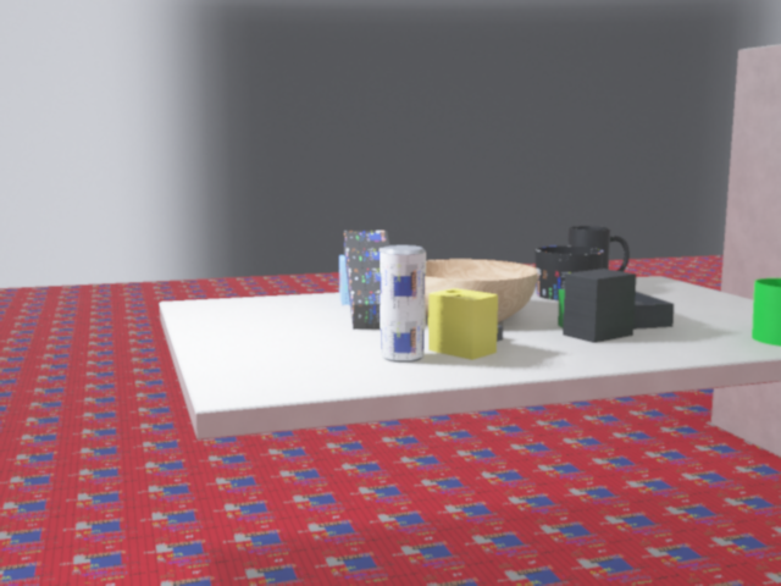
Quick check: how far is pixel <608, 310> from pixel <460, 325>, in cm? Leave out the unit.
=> 21.9
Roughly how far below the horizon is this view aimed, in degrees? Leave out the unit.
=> 10
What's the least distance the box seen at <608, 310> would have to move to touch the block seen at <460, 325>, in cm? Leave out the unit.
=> 13.8
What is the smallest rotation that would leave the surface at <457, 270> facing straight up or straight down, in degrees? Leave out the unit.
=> 83
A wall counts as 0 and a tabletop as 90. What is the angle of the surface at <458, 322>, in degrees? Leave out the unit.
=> 0
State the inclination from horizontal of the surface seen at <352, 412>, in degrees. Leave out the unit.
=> 90
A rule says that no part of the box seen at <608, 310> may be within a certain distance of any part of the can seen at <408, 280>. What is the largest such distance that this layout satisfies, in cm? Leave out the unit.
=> 22.4
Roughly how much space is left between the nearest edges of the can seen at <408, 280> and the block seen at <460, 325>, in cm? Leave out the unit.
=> 2.3
